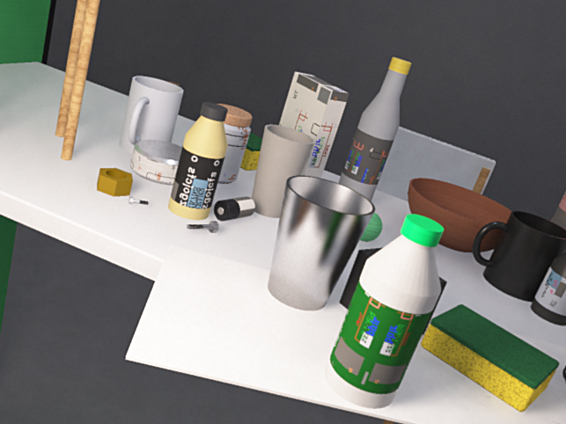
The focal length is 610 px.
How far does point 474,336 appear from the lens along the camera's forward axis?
589 millimetres

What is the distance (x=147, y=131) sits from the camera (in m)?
0.873

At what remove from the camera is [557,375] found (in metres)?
0.637

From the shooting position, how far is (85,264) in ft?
7.612

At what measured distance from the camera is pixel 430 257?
463 millimetres

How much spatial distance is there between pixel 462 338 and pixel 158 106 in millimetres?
520

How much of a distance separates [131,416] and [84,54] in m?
1.201

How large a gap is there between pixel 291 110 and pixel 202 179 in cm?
31.5

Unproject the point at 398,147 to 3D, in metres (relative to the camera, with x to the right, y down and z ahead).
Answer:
(0.386, -0.216, 2.044)

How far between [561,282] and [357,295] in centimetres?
39.3

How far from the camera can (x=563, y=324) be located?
2.518ft

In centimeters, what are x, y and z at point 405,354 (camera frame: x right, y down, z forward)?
(9.6, 11.1, 47.8)

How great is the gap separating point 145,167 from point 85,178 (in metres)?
0.080

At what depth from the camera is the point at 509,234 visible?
31.83 inches

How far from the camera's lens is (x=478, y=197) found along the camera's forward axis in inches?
39.33

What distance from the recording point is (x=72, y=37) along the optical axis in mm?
817

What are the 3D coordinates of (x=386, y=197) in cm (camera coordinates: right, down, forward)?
(18.1, -2.5, 106.3)
